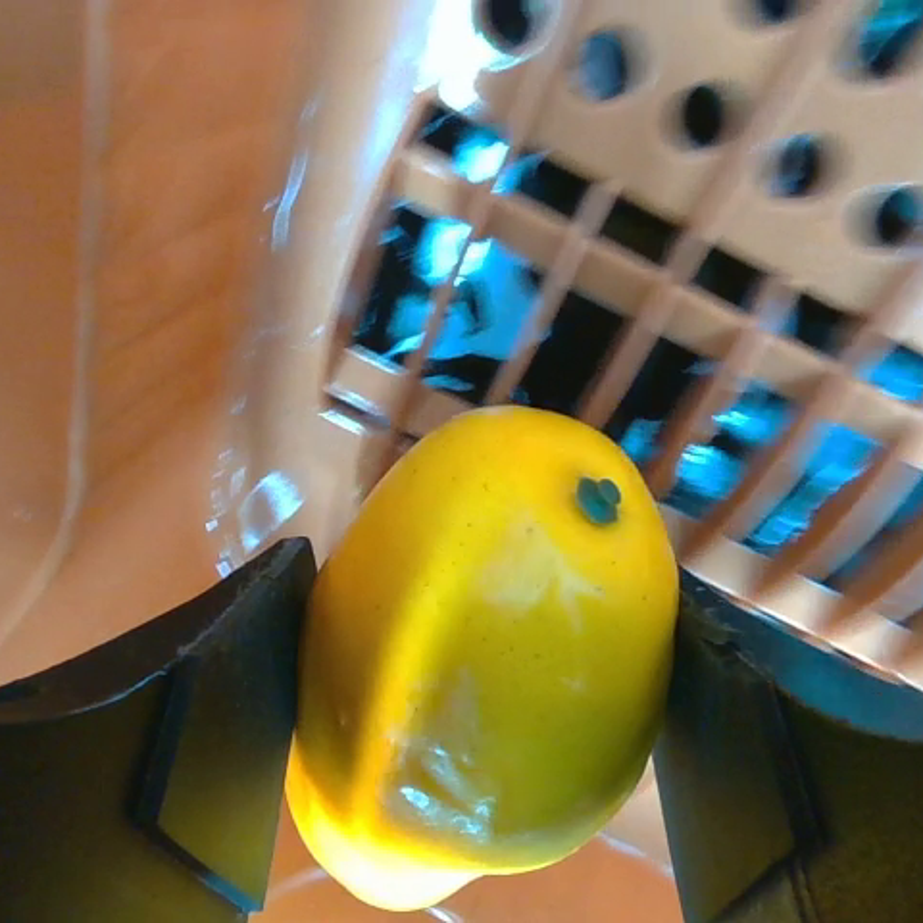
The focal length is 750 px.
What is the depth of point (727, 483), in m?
0.14
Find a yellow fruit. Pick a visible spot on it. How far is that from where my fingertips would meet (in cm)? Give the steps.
Where the fingertips would meet: pixel (475, 566), depth: about 14.9 cm
Yellow fruit: pixel (493, 635), depth: about 10.4 cm
Ahead = object depth - fingertip depth = 10.4 - 14.9 = -4.5 cm
Right of the fingertips: about 0.3 cm
Down from the fingertips: about 0.4 cm
Distance = sqrt(ahead^2 + right^2 + down^2) = sqrt((-4.5)^2 + 0.3^2 + 0.4^2) = 4.5 cm
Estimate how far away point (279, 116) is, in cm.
12.7
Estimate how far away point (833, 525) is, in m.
0.14
